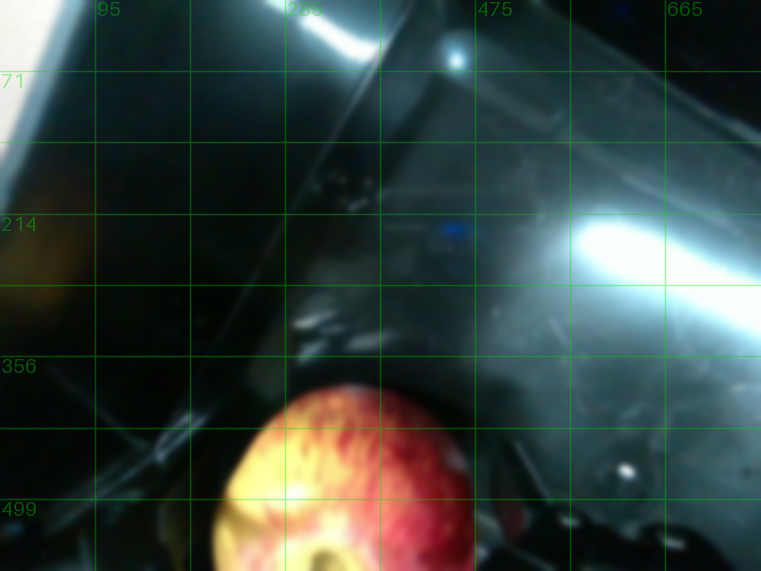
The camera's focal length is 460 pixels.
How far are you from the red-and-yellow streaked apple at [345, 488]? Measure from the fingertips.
about 5.8 centimeters

